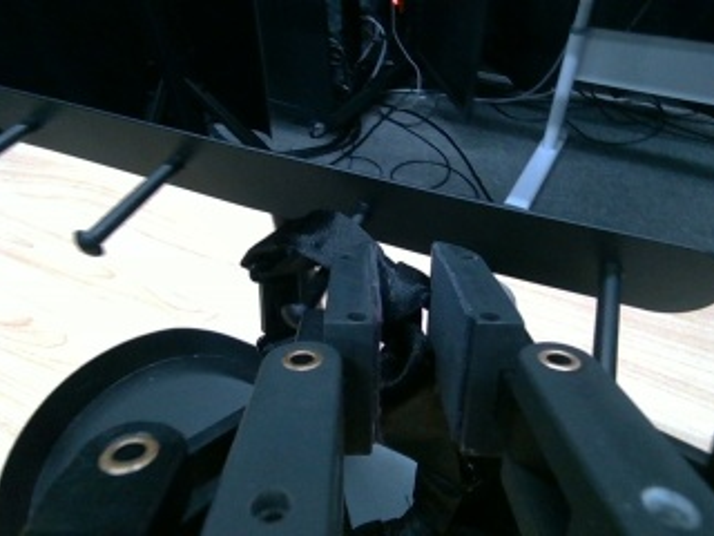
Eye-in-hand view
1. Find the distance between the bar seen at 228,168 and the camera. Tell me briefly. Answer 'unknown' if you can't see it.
Looks like 14.9 centimetres.
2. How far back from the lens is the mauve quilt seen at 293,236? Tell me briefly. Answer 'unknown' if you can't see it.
unknown
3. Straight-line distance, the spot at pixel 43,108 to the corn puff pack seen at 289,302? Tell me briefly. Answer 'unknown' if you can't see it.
unknown
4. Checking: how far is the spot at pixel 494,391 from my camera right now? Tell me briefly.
About 7.9 centimetres from the camera.
